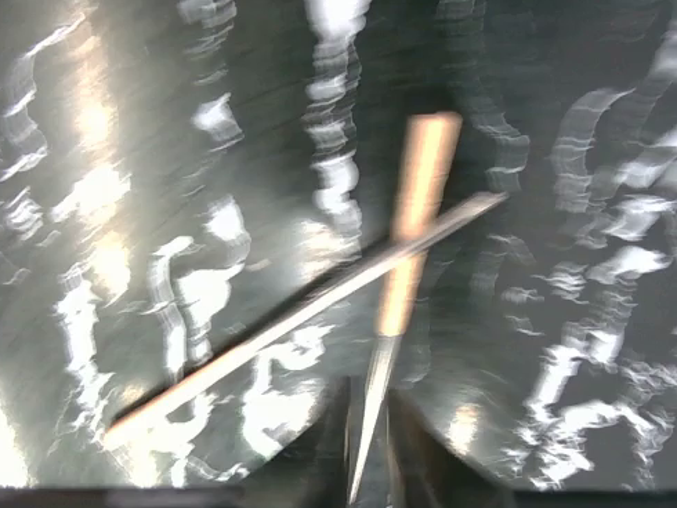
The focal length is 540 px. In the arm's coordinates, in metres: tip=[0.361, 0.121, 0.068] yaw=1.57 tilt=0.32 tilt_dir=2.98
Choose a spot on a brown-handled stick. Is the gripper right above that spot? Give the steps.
Brown-handled stick: at (433, 134)
Where the gripper would land: (359, 292)
Error right in the image ≈ 0.024 m
Error up in the image ≈ 0.056 m
Image right, in the arm's axes = (cos(yaw), sin(yaw)) = (cos(1.57), sin(1.57)) = (0.001, 1.000)
Image up, in the arm's axes = (-sin(yaw), cos(yaw)) = (-1.000, 0.001)
Move = error right × image right + error up × image up = 0.024 × (0.001, 1.000) + 0.056 × (-1.000, 0.001) = (-0.056, 0.024) m
New position = tip + move = (0.361, 0.121) + (-0.056, 0.024) = (0.305, 0.145) m
Length of the move = √((-0.056)² + 0.024²) = 0.061 m
Lined up (within 0.02 m)? 0.061 ≥ 0.02, so no
